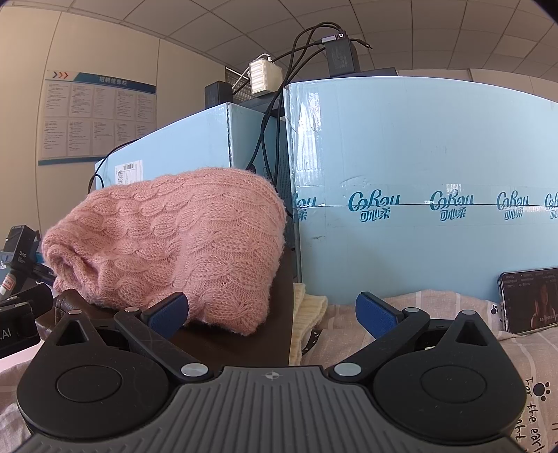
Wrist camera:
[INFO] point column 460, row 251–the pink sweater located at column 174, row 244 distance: 27.6 centimeters
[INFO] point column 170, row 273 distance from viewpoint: 18.7 centimeters
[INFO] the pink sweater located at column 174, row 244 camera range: 20.1 centimeters
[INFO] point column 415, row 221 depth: 23.1 centimeters
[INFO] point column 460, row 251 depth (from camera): 21.8 centimeters
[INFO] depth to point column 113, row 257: 17.7 centimeters
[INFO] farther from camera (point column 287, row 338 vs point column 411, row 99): point column 411, row 99
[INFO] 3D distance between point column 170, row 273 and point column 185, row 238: 2.9 centimeters
